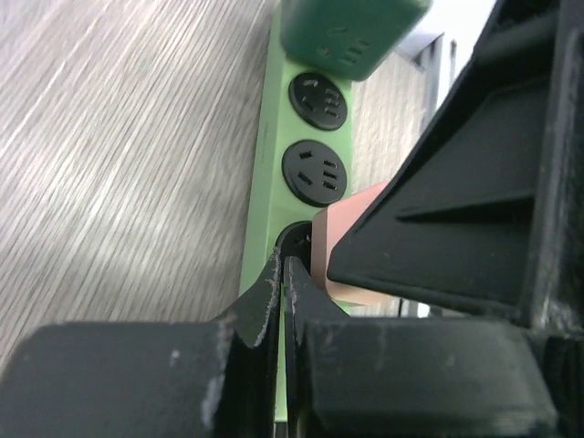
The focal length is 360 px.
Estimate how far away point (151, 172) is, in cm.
17.2
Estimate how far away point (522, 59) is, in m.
0.077
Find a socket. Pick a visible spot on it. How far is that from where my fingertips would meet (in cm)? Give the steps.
Where the fingertips would meet: at (284, 264), depth ≈ 14.9 cm
Socket: at (317, 99), depth ≈ 19.3 cm
Forward = object depth − fingertip depth = 19.3 − 14.9 = 4.4 cm
Right of the fingertips ≈ 1.6 cm
Down from the fingertips ≈ -8.3 cm
Total distance = √(forward² + right² + down²) = √(4.4² + 1.6² + (-8.3)²) = 9.5 cm
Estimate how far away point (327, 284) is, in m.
0.136
